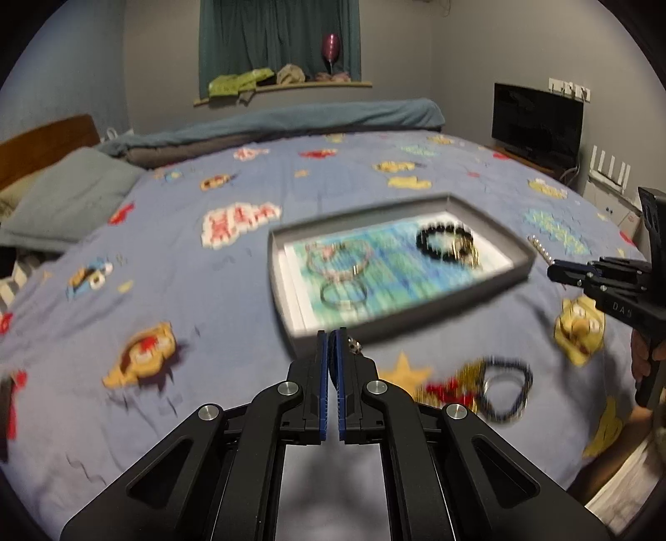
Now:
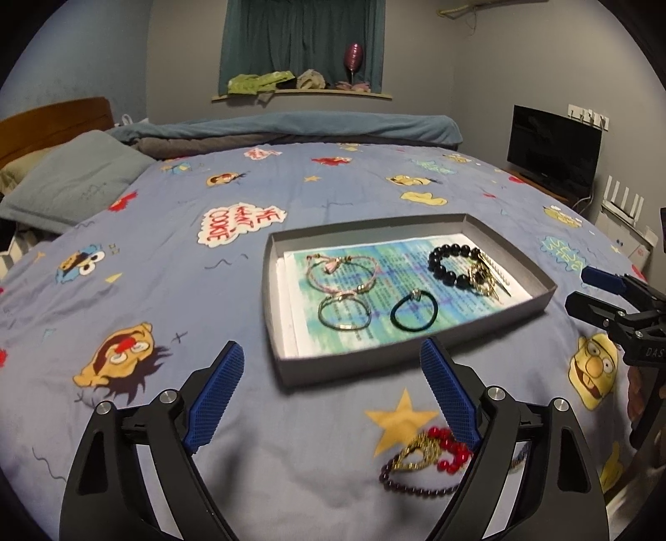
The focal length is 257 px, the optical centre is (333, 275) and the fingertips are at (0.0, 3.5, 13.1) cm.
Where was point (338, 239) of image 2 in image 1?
[332, 229]
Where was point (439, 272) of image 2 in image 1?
[426, 250]
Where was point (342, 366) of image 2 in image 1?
[345, 338]
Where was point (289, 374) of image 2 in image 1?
[302, 349]
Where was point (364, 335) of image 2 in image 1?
[362, 310]
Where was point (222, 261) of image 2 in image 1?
[228, 259]
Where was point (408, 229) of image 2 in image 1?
[396, 214]
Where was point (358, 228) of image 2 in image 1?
[350, 217]
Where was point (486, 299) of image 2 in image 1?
[471, 271]
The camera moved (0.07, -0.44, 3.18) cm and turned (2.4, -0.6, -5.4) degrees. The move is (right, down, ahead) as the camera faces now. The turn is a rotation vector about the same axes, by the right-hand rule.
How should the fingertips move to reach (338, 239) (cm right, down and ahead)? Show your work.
Same point in image 1: (332, 229)
Lens distortion: small
Without the rotation = (332, 229) rotated by (-2.4, 0.6, 5.4) degrees = (338, 240)
Shift in y = 240 − 239 = 1 px, too small to triangulate
Estimated depth ≈ 32.6 cm
Right of the camera = (x − centre x) × depth / focal length = (338 − 333) × 32.6 / 257 = 0.6 cm
Down from the camera = (y − centre y) × depth / focal length = (239 − 275) × 32.6 / 257 = -4.6 cm
From the fingertips = (right, down, depth) − fingertips = (0.6, -4.6, 32.6) − (0.0, 3.5, 13.1) = (0.6, -8.1, 19.5) cm
Would the fingertips close on that exact spot? no
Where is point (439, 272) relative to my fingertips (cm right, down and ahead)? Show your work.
Same point in image 1: (426, 250)
Lens distortion: small
Without the rotation = (426, 250) rotated by (-2.4, 0.6, 5.4) degrees = (430, 270)
Shift in x = 430 − 439 = -9 px, too small to triangulate
Estimated depth ≈ 27.4 cm
Right of the camera ≈ 12.1 cm
Down from the camera ≈ -0.3 cm
From the fingertips = (right, down, depth) − fingertips = (12.1, -0.3, 27.4) − (0.0, 3.5, 13.1) = (12.1, -3.8, 14.3) cm
Would the fingertips close on that exact spot? no
